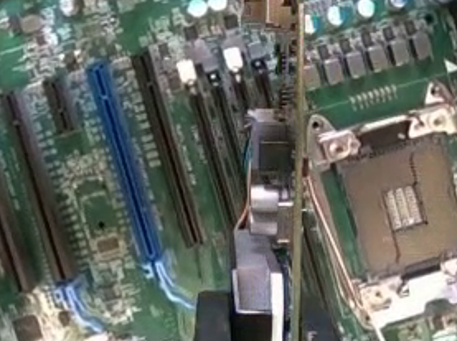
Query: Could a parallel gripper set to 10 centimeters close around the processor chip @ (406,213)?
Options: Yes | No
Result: Yes
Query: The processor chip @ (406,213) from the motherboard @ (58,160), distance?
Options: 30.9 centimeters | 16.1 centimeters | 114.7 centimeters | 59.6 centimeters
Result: 16.1 centimeters
